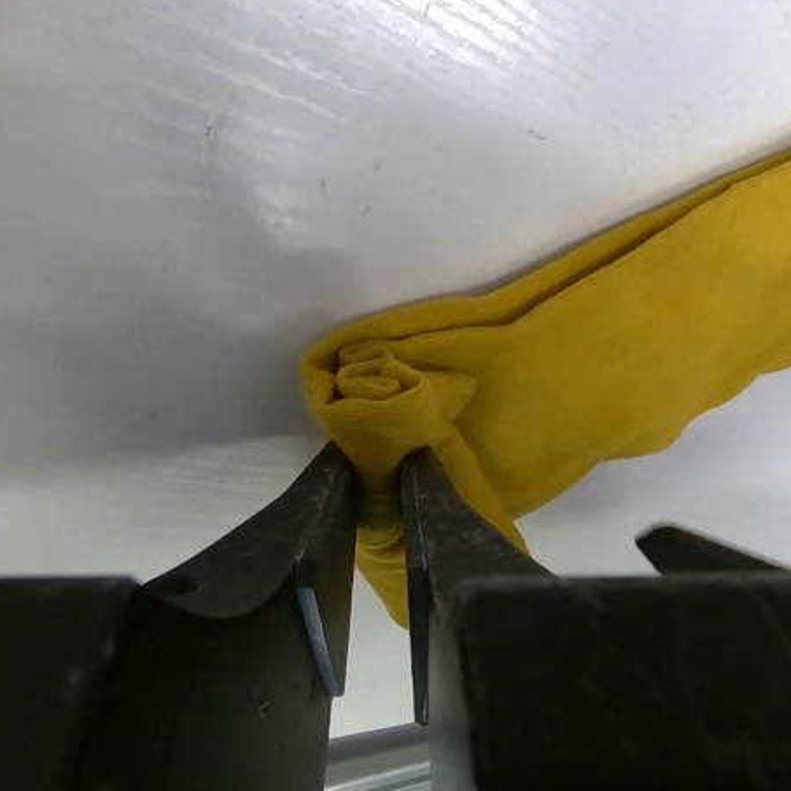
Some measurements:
Forward distance along the approach axis, fingertips to the yellow sock? Roughly is fine. Write numbers in words. three centimetres
Lateral offset direction of the yellow sock relative to the TCP: left or right? right
